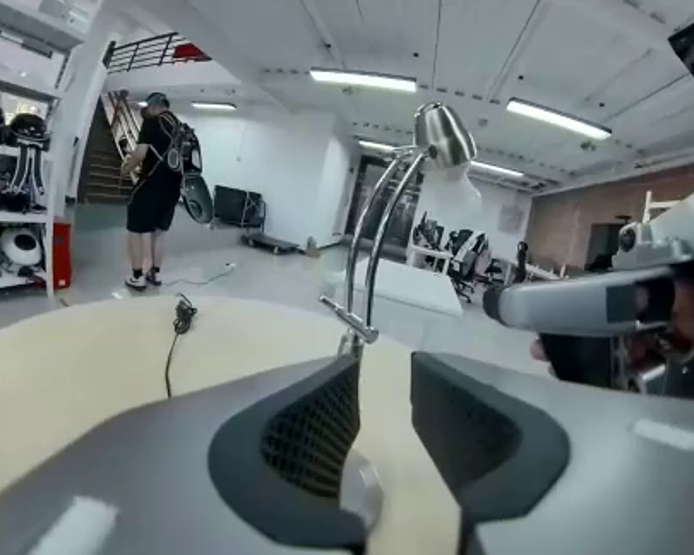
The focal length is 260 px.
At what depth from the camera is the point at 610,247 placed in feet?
7.698

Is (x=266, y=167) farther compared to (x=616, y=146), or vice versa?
(x=266, y=167)

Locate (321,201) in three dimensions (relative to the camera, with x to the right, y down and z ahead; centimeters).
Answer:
(-52.1, -146.5, 487.9)

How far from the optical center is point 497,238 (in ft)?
14.353

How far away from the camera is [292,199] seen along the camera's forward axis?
477.0 centimetres

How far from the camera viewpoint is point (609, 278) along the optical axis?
9.3 centimetres

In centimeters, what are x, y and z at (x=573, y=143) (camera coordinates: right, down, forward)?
(336.4, -192.2, 263.5)

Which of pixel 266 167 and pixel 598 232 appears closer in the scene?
pixel 598 232

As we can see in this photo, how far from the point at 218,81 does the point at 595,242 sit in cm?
650.1

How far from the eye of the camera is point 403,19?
1.586 m

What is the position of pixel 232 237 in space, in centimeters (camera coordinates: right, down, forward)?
(-199.4, -65.0, 434.0)

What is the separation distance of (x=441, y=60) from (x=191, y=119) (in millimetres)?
5410

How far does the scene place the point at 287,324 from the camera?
0.723 m

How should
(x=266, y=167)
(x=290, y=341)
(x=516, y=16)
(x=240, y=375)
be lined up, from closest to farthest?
1. (x=240, y=375)
2. (x=290, y=341)
3. (x=516, y=16)
4. (x=266, y=167)

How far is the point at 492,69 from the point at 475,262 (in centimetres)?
286.7

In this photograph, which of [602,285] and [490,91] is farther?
[490,91]

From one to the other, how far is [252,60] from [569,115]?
164.13 inches

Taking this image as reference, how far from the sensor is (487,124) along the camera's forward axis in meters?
3.143

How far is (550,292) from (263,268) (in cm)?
377.0

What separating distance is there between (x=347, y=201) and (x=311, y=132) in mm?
1623

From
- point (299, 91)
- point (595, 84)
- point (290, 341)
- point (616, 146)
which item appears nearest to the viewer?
point (290, 341)

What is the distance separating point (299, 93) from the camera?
12.184 feet

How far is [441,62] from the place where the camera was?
2.071 metres
